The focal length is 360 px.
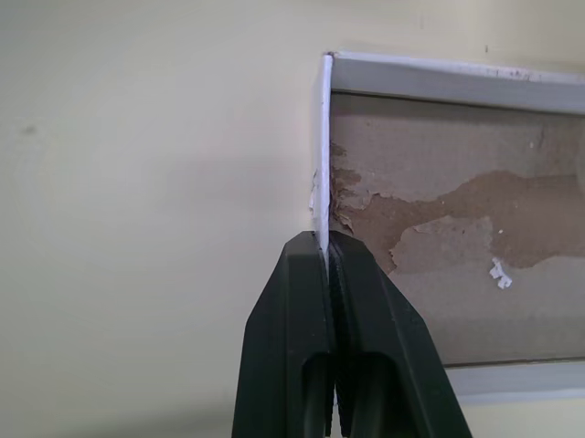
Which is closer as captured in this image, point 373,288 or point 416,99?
point 373,288

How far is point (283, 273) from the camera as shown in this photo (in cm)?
7.5

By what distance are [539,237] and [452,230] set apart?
3.6 centimetres

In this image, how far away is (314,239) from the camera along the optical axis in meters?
0.089

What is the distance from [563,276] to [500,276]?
2.7cm

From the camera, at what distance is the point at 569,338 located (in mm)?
135

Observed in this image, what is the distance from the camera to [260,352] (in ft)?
0.201

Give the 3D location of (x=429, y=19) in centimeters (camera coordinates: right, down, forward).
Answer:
(4.8, -6.8, 12.1)

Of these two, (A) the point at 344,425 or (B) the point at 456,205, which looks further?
(B) the point at 456,205

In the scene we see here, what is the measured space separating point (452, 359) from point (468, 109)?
0.089m

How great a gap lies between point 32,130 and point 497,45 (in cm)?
15.7

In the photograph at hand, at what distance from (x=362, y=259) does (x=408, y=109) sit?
7.0cm

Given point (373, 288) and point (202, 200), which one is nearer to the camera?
point (373, 288)

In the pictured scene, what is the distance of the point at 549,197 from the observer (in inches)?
5.18

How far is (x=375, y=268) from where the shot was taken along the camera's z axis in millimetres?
74

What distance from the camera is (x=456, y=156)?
0.126 metres

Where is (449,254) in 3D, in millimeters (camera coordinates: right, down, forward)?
(57, 12, 126)

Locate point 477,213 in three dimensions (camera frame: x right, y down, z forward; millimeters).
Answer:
(67, -2, 128)

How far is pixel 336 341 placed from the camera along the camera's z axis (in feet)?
0.221

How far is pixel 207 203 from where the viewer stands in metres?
0.115
